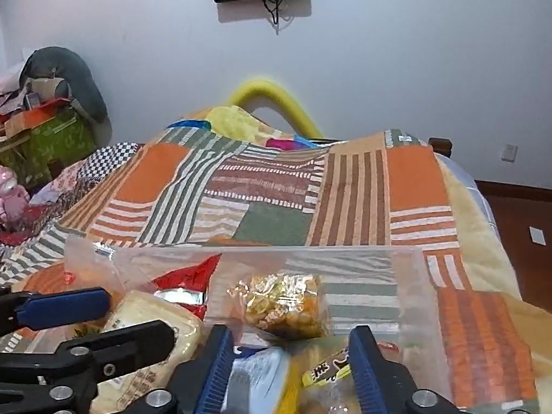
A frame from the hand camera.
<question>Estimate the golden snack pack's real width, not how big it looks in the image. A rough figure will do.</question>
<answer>2 inches</answer>
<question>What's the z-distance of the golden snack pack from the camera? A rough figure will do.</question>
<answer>7 inches</answer>
